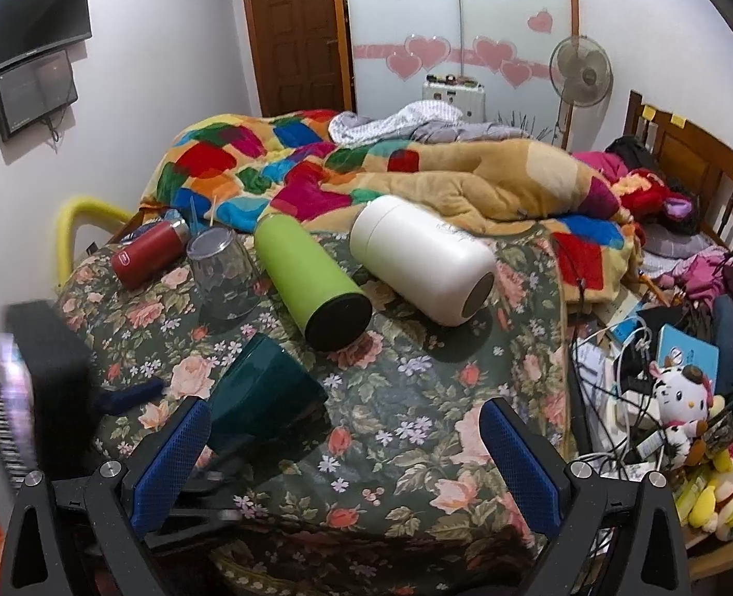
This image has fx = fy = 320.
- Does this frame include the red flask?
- yes
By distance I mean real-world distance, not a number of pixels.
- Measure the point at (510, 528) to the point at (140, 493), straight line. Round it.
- 0.24 meters
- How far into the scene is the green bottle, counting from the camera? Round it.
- 0.27 meters
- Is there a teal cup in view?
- yes
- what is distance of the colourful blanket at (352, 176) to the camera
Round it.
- 0.73 meters
